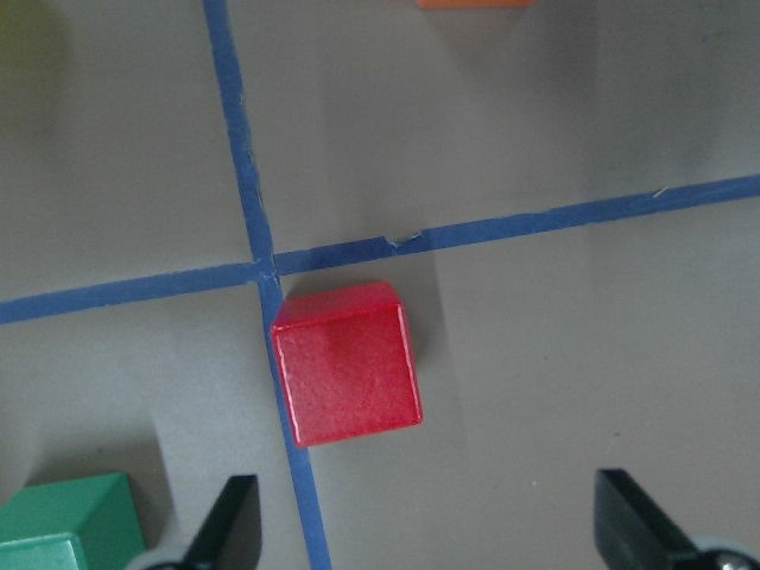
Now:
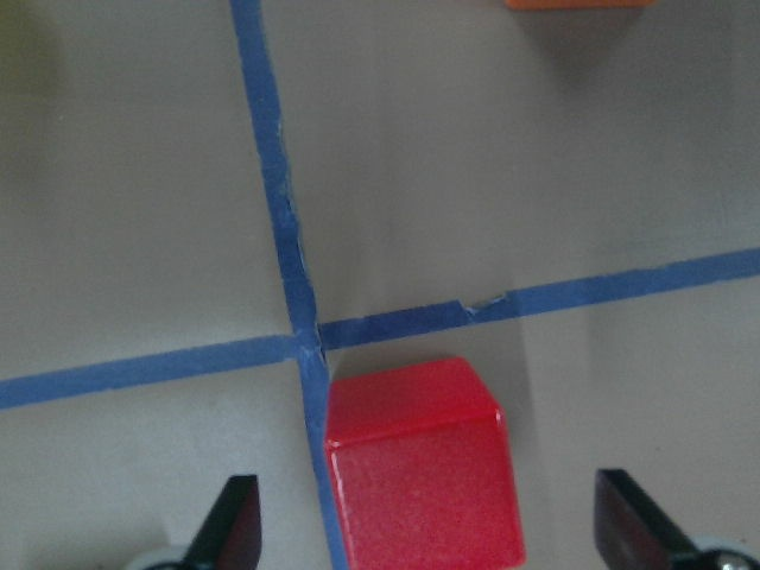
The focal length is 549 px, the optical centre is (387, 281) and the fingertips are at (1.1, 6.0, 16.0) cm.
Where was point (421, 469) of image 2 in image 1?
[342, 347]
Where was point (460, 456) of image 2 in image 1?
[371, 337]
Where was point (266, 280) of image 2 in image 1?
[232, 219]
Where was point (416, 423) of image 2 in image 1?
[339, 313]
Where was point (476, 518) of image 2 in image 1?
[384, 385]
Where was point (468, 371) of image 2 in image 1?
[388, 288]
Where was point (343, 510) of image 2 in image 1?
[285, 377]
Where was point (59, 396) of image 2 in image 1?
[68, 310]
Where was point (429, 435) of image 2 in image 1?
[348, 322]
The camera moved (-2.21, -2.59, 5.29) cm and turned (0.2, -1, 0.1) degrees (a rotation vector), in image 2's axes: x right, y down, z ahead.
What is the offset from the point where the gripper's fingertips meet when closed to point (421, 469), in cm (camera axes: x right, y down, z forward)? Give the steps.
In image 1: (342, 347)
Lens distortion: small
Without the rotation = (342, 347) rotated by (-0.2, 1, -0.1) degrees = (352, 349)
Parallax in y = 349 − 469 = -120 px
Pixels from centre = 349 − 281 = 68 px
Depth = (focal length × move down − pixels from centre × move ahead) ÷ parallax = (549 × (-2.59) − 68 × 5.29) ÷ (-120) = (-1421.91 − 359.72) ÷ (-120) = -1781.63 ÷ (-120) = 14.8 cm
Right of the camera = (x − centre x) × depth ÷ focal length = (421 − 387) × 14.8 ÷ 549 = 0.9 cm
Down from the camera = (y − centre y) × depth ÷ focal length = (469 − 281) × 14.8 ÷ 549 = 5.1 cm
Offset = (right, down, depth) − fingertips = (0.9, 5.1, 14.8) − (1.1, 6.0, 16.0) = (-0.2, -0.9, -1.2) cm
Between the fingers? maybe
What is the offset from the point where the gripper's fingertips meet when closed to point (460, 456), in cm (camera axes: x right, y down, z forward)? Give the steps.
In image 1: (371, 337)
Lens distortion: small
Without the rotation = (371, 337) rotated by (-0.2, 1, -0.1) degrees = (381, 339)
Parallax in y = 339 − 456 = -117 px
Pixels from centre = 339 − 281 = 58 px
Depth = (focal length × move down − pixels from centre × move ahead) ÷ parallax = (549 × (-2.59) − 58 × 5.29) ÷ (-117) = (-1421.91 − 306.82) ÷ (-117) = -1728.73 ÷ (-117) = 14.8 cm
Right of the camera = (x − centre x) × depth ÷ focal length = (460 − 387) × 14.8 ÷ 549 = 2.0 cm
Down from the camera = (y − centre y) × depth ÷ focal length = (456 − 281) × 14.8 ÷ 549 = 4.7 cm
Offset = (right, down, depth) − fingertips = (2.0, 4.7, 14.8) − (1.1, 6.0, 16.0) = (0.9, -1.3, -1.2) cm
Between the fingers? maybe
